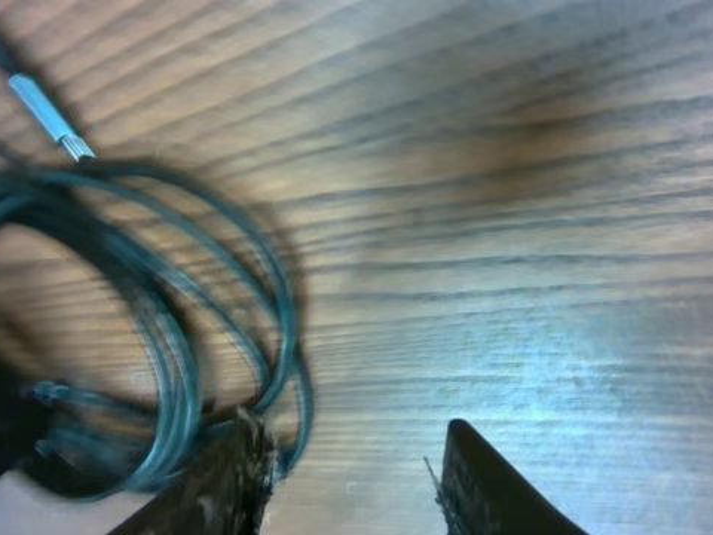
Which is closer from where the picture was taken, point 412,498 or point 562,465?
point 562,465

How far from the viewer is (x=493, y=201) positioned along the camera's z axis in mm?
124

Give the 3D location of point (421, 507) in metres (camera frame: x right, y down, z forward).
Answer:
(0.023, 0.085, 0.169)

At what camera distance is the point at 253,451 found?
8.1 centimetres

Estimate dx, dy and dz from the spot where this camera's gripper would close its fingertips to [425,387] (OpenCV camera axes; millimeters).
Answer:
(21, 3, 55)

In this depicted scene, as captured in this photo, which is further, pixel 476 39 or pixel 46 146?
pixel 46 146

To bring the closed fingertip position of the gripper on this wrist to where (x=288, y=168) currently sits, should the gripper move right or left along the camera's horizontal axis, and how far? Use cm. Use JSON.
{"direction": "left", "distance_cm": 2.0}

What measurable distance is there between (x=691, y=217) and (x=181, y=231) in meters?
0.141

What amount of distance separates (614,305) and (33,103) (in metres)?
0.179

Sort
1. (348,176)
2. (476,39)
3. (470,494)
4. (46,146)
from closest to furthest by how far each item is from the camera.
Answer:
1. (470,494)
2. (476,39)
3. (348,176)
4. (46,146)

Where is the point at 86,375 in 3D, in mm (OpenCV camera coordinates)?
(-108, 43, 193)

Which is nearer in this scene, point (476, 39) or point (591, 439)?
point (476, 39)

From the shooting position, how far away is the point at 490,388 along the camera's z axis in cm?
14.4

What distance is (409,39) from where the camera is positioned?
115 millimetres

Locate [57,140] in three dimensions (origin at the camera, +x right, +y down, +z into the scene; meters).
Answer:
(-0.094, -0.040, 0.151)

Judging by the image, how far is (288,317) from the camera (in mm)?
155

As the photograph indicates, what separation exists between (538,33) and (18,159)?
166 mm

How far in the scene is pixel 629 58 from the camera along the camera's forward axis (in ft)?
0.342

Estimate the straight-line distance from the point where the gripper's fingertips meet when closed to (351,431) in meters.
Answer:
0.073

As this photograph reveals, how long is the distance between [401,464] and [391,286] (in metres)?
0.066

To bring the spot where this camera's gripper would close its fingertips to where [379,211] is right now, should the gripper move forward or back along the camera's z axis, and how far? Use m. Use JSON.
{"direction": "forward", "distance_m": 0.039}

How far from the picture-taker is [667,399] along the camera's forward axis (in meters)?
0.130

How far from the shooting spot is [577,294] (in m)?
0.127

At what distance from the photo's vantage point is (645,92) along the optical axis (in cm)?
10.6

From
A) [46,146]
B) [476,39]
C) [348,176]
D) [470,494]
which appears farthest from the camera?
[46,146]

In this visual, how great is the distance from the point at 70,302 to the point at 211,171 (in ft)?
0.279

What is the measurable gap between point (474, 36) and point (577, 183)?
4.3cm
